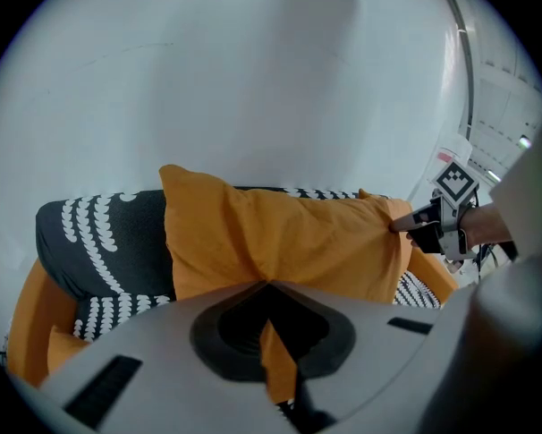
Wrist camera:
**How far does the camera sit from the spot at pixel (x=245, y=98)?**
19.8 centimetres

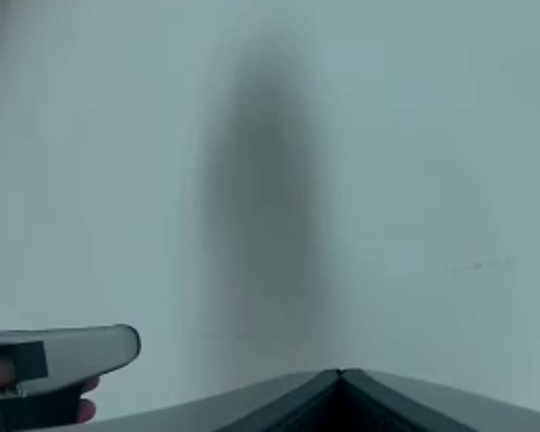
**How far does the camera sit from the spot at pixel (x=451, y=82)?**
34.7 centimetres

